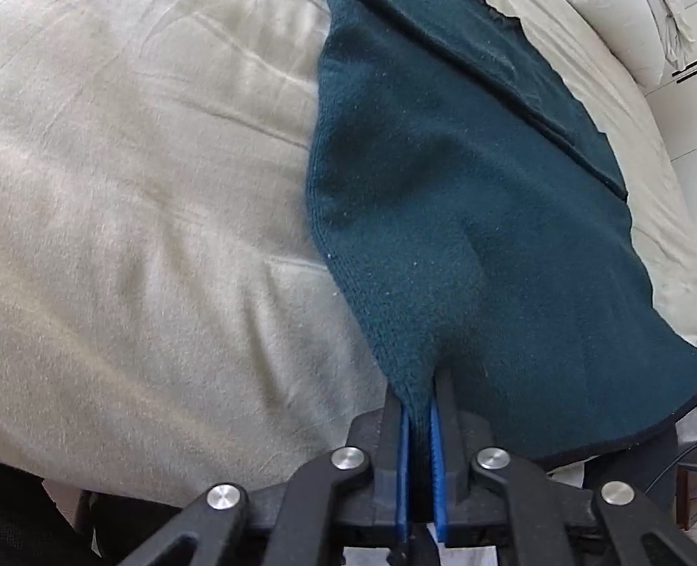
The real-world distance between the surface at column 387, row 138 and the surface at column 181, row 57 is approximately 12 cm.
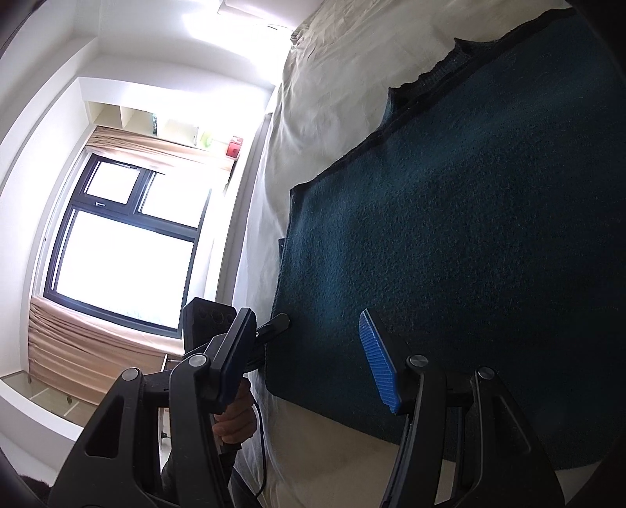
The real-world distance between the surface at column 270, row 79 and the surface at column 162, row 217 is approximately 188 cm.
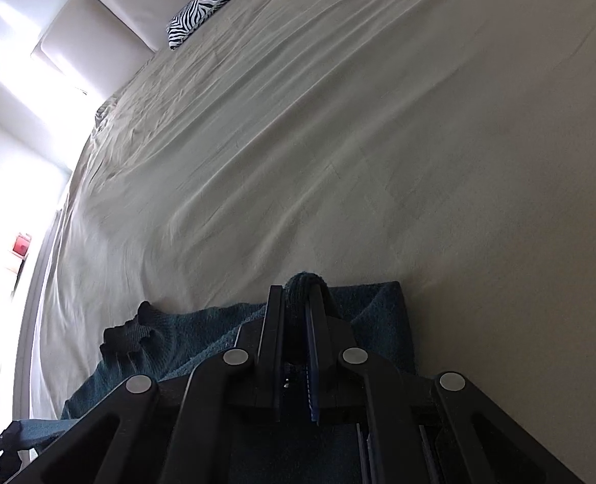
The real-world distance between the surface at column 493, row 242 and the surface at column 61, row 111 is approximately 235 cm.
